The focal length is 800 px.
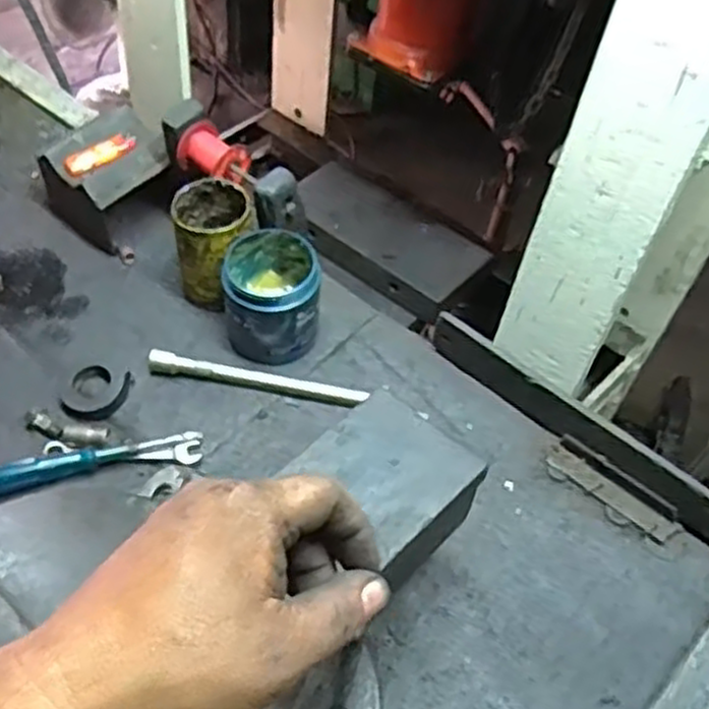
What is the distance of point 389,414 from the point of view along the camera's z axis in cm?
58.6

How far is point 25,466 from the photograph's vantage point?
0.675 meters

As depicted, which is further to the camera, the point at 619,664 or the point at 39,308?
the point at 39,308

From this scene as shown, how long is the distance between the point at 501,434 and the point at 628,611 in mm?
187

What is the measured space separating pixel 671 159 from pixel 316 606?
523 mm

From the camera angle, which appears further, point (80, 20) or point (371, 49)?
point (80, 20)

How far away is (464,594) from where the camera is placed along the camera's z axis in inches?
26.30

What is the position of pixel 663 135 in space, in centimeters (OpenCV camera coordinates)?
(24.3, -17.2, 67.0)

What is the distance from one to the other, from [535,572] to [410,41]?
1.933 ft

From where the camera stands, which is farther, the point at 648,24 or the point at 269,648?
the point at 648,24

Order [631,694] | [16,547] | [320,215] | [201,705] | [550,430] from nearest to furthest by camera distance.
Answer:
[201,705] < [16,547] < [631,694] < [550,430] < [320,215]

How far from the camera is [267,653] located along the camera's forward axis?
0.283 metres

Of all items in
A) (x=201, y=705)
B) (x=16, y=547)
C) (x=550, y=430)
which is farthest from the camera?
(x=550, y=430)

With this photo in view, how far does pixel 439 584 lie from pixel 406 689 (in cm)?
9.4

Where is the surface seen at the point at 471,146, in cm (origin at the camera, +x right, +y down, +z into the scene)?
(33.1, -59.3, 238.3)

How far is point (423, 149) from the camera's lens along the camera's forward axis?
2.421 metres

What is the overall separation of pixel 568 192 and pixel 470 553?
0.341m

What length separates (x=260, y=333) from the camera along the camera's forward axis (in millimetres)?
774

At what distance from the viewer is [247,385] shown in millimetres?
790

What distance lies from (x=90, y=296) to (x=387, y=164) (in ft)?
5.707

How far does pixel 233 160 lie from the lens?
2.620ft

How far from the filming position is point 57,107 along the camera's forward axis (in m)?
1.034

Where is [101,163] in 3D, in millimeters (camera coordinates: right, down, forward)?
(-271, -204, 848)
